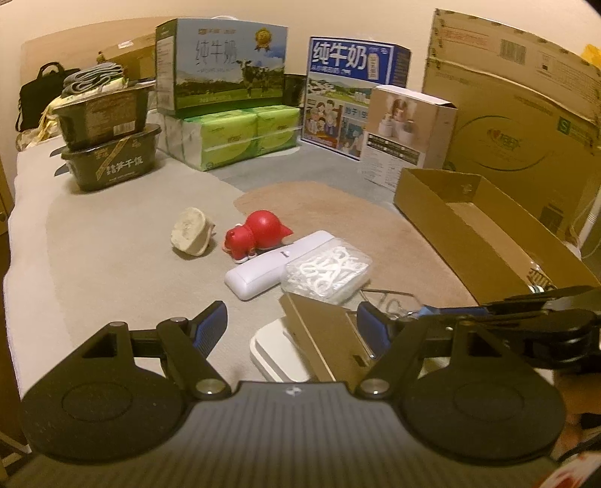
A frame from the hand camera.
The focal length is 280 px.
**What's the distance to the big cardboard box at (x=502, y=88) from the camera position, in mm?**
357 millimeters.

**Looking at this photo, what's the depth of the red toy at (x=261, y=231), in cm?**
29.7 centimeters.

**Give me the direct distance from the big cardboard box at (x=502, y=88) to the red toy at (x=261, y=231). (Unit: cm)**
50.5 centimeters.

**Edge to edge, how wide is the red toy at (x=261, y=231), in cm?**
3.6 centimeters.

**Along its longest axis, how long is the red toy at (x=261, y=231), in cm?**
6.5 centimeters.

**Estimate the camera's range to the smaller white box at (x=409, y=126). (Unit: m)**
0.412 meters.

